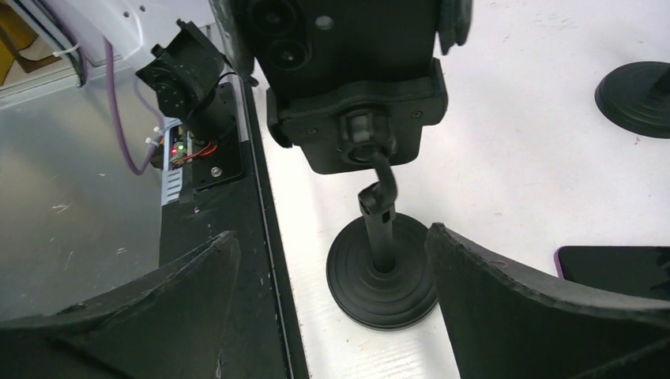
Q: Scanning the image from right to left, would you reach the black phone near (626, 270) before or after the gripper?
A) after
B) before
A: B
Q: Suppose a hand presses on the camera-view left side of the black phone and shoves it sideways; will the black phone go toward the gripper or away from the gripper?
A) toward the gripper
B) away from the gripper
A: B
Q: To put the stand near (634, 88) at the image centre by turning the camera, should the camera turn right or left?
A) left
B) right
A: B
